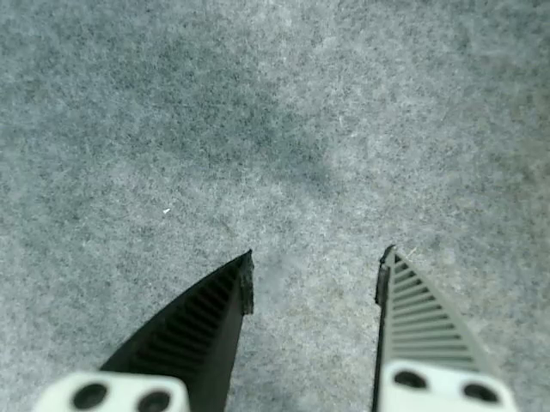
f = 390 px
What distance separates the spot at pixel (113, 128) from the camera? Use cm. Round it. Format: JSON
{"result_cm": 16}
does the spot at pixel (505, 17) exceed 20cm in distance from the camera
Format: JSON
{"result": false}
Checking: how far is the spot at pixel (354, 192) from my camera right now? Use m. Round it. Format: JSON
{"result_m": 0.15}
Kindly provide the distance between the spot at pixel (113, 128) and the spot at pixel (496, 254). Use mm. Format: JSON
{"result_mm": 161}
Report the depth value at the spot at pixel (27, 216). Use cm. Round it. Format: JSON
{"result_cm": 17}
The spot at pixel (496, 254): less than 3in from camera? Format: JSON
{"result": false}
